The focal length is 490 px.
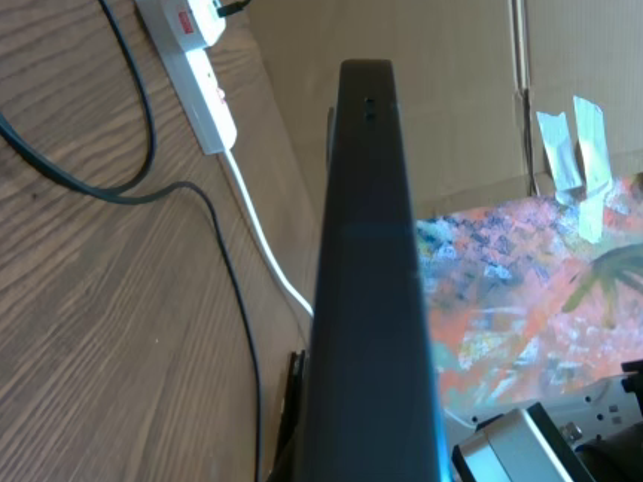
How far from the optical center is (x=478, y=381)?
48.86 inches

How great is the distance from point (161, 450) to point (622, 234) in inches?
39.51

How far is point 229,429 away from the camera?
0.08m

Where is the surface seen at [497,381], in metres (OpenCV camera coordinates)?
(0.468, 0.373, 1.235)

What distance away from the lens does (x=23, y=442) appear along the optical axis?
0.23 metres

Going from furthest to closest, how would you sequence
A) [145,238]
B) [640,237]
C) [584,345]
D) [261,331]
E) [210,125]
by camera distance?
[584,345]
[640,237]
[261,331]
[210,125]
[145,238]

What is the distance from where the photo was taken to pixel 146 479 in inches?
12.22

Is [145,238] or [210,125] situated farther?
[210,125]

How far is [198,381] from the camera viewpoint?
401 mm

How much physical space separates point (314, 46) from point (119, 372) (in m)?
0.69

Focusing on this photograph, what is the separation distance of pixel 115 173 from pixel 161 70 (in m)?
0.15

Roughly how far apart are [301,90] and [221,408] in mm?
613

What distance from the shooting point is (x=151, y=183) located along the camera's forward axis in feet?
1.31

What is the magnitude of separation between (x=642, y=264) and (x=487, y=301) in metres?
0.35

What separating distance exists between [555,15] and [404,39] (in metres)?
0.26

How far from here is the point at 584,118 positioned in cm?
87.2

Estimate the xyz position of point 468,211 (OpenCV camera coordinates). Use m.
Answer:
(0.309, -0.061, 0.995)

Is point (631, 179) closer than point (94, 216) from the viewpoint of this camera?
No

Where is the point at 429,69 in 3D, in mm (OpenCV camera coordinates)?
(194, -308, 855)

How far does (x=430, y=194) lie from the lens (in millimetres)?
979

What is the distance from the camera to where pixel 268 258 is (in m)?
0.62

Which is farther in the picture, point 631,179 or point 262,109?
point 631,179

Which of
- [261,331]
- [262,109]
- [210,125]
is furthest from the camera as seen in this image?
[262,109]
